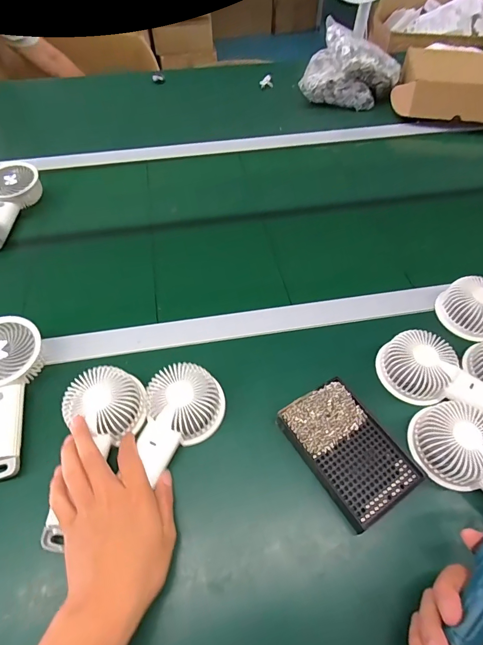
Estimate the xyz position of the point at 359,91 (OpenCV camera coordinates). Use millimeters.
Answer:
(256, -500, 811)

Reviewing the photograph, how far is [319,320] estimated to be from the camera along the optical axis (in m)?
0.494

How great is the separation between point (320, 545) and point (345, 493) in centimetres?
5.3

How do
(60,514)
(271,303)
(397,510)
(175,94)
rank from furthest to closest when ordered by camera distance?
(175,94), (271,303), (397,510), (60,514)

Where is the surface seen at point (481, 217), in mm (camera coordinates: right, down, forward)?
(719, -313, 1125)

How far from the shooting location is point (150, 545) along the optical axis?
322 millimetres

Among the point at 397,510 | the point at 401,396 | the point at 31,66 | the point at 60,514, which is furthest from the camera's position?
the point at 31,66

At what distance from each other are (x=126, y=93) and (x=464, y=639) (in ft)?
3.971

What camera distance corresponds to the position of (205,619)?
0.329 meters

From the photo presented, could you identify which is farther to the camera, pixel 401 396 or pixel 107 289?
pixel 107 289

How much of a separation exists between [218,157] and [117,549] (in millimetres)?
680

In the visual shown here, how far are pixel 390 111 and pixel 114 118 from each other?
2.360 ft

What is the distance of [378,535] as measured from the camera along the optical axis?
36.9 cm

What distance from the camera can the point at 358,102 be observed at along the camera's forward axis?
2.702 ft

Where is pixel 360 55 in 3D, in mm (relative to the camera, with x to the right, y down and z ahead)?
(247, -552, 777)

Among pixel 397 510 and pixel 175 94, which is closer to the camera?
pixel 397 510

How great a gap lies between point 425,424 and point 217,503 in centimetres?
23.7

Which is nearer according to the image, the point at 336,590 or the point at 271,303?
the point at 336,590

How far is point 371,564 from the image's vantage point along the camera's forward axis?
0.356 m

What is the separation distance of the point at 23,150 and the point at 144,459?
100.8cm

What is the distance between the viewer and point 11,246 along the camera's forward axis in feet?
2.032

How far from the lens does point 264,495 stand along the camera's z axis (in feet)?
1.301

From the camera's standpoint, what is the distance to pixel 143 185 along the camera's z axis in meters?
0.707
